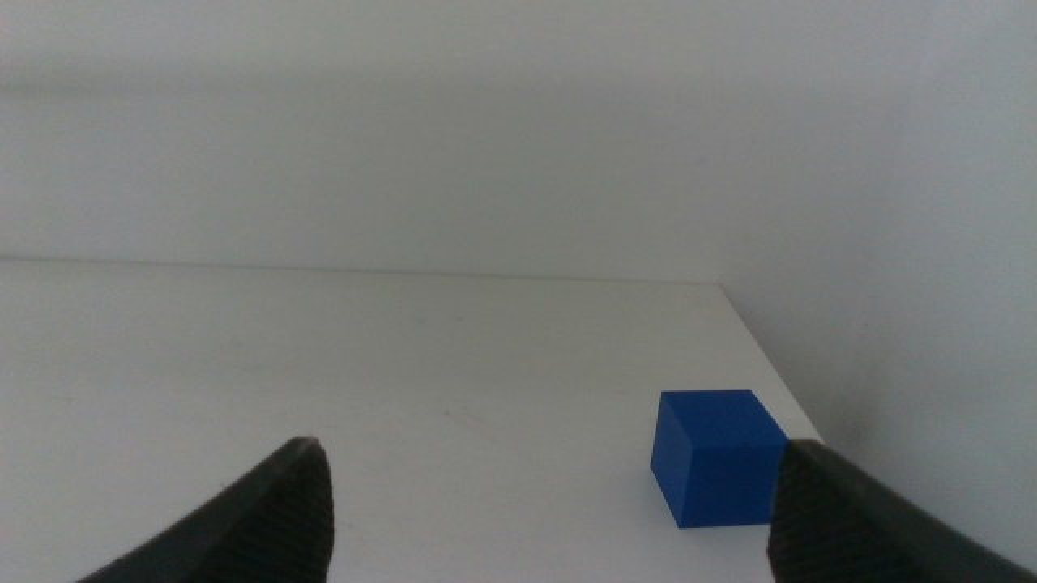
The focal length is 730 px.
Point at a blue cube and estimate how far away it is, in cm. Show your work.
Pixel: (718, 457)
Edge pixels: (719, 391), (719, 525)
Apparent span = 525 - 391 = 134 px
Real span ≈ 6.9 cm
Distance = focal length * real span / apparent span = 730 * 6.9 / 134 = 37.6 cm
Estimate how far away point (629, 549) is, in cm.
36.0
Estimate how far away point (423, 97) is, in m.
0.605
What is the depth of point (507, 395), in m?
0.485
